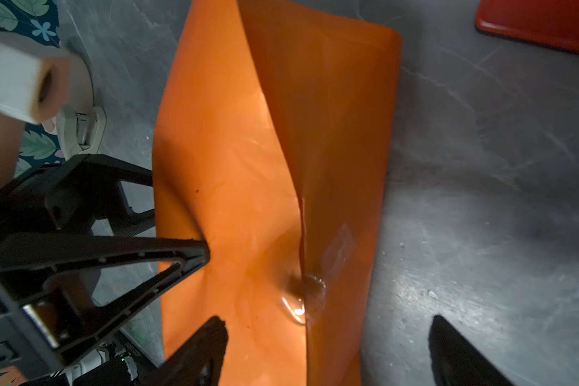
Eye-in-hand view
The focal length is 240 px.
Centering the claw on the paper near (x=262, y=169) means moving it 2.4cm to the left and 5.2cm up.
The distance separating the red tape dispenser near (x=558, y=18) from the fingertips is 16.0cm.
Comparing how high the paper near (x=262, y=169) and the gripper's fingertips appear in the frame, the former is higher.
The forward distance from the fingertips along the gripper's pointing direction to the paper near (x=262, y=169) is 2.9cm.
